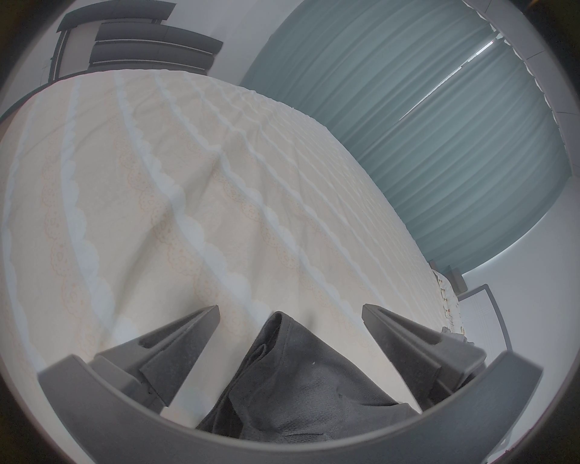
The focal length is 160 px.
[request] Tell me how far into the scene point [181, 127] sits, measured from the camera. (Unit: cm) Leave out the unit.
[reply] 14.7
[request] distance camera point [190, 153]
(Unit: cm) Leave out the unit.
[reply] 13.8
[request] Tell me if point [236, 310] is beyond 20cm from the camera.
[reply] No.
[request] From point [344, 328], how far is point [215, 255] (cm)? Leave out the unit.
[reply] 15.2
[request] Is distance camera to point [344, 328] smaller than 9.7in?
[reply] Yes.
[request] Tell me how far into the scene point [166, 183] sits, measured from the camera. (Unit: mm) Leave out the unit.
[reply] 108
